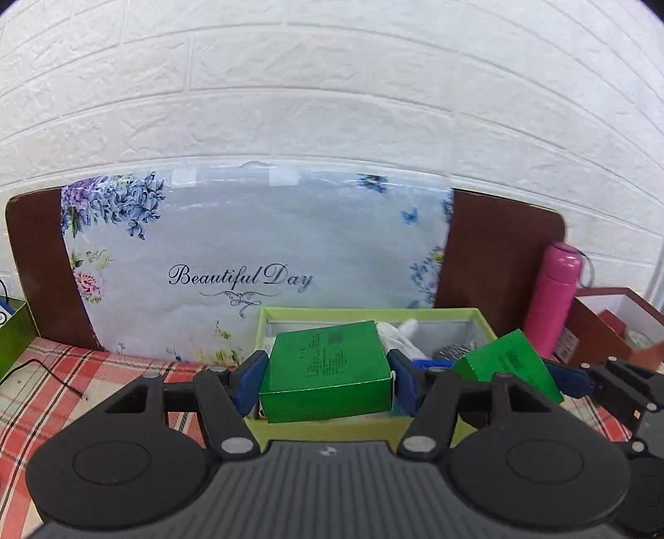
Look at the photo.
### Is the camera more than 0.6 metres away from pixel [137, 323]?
no

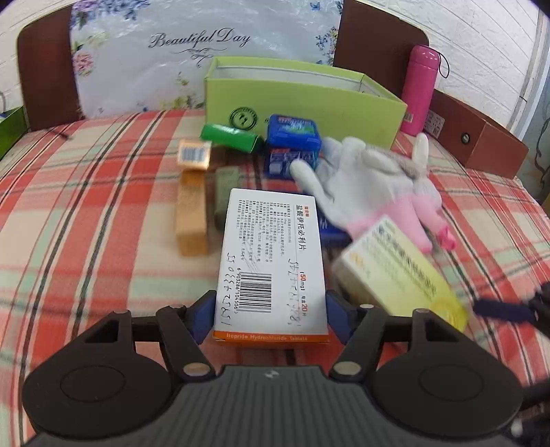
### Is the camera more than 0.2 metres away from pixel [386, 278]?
no

